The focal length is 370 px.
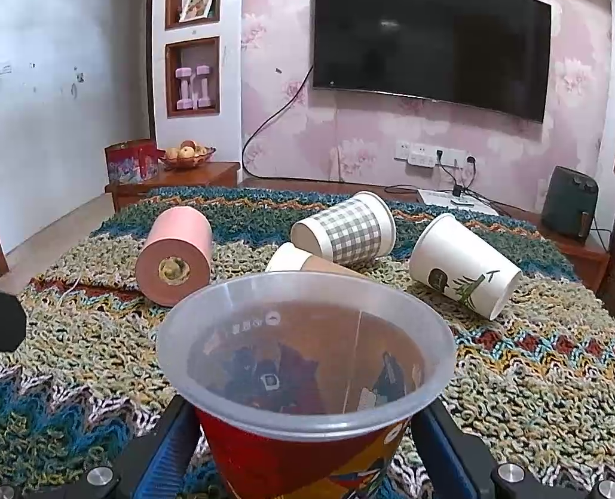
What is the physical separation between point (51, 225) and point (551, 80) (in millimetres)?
3120

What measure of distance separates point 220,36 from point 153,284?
1.581 meters

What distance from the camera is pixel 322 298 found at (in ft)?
0.469

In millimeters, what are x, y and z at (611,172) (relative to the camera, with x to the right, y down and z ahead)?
(1505, -458, 1355)

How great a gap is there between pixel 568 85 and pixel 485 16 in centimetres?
52.3

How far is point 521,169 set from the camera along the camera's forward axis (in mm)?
1568

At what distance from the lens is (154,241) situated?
11.05 inches

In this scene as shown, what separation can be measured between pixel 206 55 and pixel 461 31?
1167mm

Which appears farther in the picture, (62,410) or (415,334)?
(62,410)

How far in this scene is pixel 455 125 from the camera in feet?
5.114

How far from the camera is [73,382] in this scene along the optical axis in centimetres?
21.6

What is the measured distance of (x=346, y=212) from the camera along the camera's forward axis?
0.350 m

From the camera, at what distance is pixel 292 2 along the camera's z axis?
1445 millimetres

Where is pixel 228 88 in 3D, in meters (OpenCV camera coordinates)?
(-0.362, -0.761, 1.576)

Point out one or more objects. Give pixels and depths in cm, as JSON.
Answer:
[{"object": "wall TV", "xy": [427, 40], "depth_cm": 138.7}, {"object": "knitted cloth", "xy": [3, 407], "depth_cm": 18.5}, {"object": "red printed plastic cup", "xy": [302, 455], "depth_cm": 7.8}]

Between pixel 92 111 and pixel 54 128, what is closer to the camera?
pixel 54 128

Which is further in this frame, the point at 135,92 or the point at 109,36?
the point at 135,92

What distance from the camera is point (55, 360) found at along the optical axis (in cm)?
23.2
